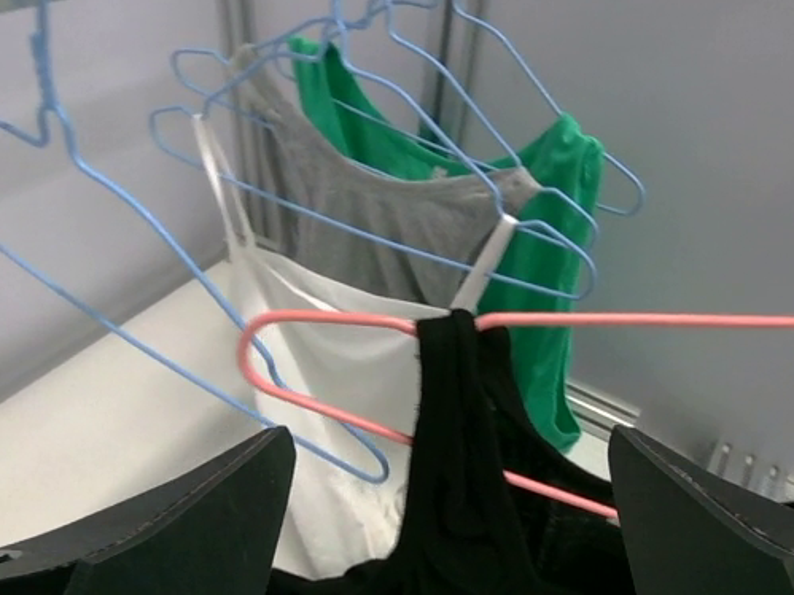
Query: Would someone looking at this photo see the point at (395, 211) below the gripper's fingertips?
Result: No.
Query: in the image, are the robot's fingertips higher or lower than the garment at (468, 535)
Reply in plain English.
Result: The robot's fingertips are higher in the image.
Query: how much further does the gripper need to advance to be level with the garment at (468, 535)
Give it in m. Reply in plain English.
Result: Around 0.037 metres forward.
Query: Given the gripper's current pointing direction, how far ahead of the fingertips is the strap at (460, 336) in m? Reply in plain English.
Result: About 0.067 metres along the axis.
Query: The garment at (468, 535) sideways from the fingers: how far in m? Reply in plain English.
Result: 0.007 metres right, more or less.
